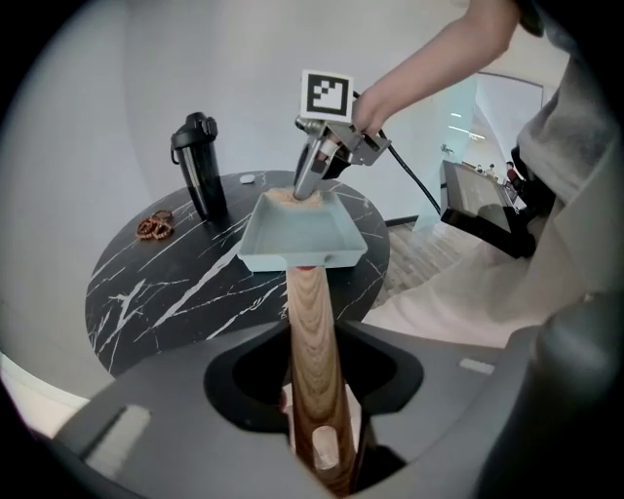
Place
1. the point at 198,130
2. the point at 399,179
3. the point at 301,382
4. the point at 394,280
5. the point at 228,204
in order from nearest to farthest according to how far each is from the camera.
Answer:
the point at 301,382
the point at 198,130
the point at 228,204
the point at 394,280
the point at 399,179

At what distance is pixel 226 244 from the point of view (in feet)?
0.757

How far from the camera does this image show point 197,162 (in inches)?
8.24

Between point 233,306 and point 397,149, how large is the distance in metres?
1.450

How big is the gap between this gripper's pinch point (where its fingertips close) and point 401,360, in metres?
0.071

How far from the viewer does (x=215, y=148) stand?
619mm

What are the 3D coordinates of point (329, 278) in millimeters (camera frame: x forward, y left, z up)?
(186, -22, -38)

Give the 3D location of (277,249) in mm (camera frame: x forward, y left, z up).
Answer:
(217, 52, 0)

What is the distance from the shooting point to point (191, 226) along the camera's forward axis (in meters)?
0.269

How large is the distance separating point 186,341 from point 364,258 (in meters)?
0.250

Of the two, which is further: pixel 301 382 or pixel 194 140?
pixel 194 140

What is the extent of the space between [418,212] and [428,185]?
37.8 centimetres

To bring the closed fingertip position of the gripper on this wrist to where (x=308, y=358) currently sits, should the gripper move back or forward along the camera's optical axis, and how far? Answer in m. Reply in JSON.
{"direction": "back", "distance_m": 0.027}

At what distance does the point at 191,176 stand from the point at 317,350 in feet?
1.116

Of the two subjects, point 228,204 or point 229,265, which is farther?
point 228,204

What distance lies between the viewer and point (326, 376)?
0.075m

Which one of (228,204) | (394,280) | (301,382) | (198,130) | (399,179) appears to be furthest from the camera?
(399,179)

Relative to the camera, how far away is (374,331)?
7.0cm

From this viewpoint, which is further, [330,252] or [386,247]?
[386,247]

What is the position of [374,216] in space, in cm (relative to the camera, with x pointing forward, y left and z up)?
(31.5, -14.3, 7.3)

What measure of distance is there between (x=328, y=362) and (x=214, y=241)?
0.835 feet

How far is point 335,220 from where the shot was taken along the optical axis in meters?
0.268

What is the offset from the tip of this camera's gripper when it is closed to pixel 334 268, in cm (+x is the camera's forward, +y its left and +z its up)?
(8.8, -2.4, 2.6)

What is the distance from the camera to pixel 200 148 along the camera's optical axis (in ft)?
0.648

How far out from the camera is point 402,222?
1.619 meters

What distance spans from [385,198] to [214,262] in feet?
4.919

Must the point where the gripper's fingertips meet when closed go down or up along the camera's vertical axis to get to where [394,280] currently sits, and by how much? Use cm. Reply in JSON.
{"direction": "down", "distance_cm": 18.6}
